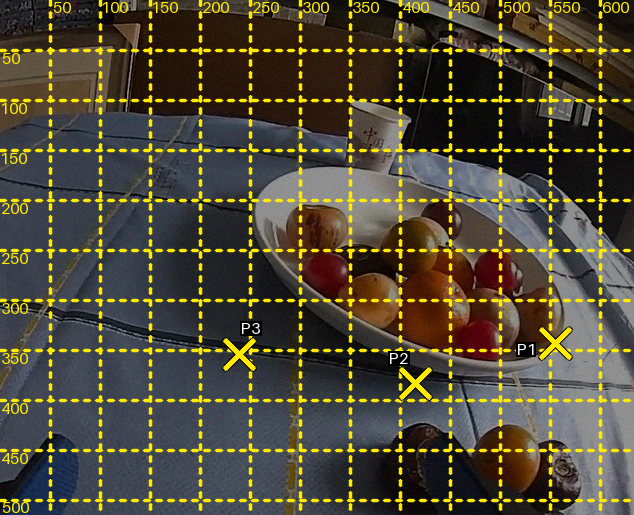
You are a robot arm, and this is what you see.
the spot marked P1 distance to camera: 10 inches
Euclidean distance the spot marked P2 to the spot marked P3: 4 inches
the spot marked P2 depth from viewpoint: 10 inches
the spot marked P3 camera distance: 9 inches
